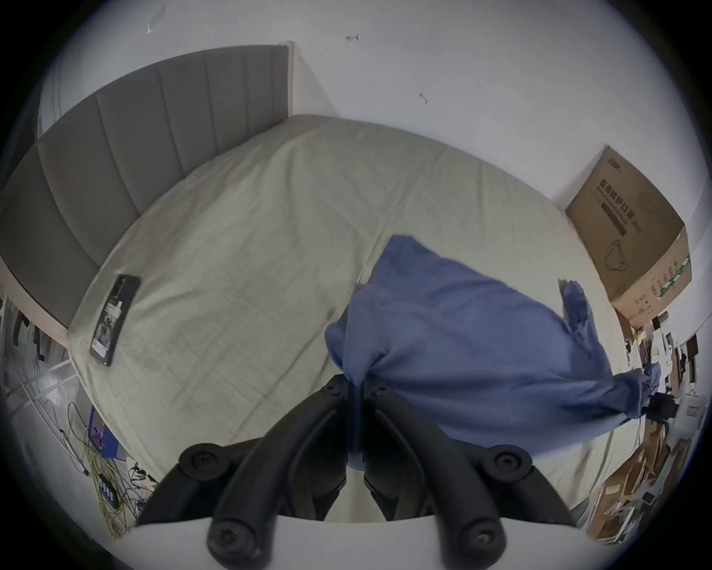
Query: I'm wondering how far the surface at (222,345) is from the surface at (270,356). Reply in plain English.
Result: The vector from the surface at (270,356) to the surface at (222,345) has a length of 62 mm.
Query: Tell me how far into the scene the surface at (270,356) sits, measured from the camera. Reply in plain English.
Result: The surface at (270,356) sits 211 mm from the camera.
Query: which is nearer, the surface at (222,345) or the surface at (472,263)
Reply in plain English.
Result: Out of the surface at (222,345) and the surface at (472,263), closest to the camera is the surface at (222,345).
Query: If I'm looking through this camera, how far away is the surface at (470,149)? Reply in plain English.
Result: Measured from the camera, the surface at (470,149) is 725 mm away.
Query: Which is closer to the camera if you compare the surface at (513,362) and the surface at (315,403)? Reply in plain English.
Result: Comparing the surface at (513,362) and the surface at (315,403), the smaller distance from the camera belongs to the surface at (315,403).
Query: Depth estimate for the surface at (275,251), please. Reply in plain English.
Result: The surface at (275,251) appears at a camera distance of 287 mm.
